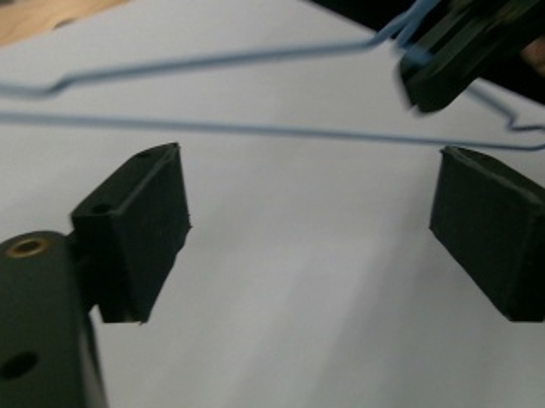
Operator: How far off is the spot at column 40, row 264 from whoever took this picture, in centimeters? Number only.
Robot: 7.0
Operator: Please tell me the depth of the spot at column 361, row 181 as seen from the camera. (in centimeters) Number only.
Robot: 30.5
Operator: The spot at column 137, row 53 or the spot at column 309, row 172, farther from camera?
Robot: spot at column 137, row 53
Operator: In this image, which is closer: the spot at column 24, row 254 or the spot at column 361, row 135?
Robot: spot at column 24, row 254
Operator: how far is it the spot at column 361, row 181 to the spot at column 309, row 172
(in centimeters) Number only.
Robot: 4.5
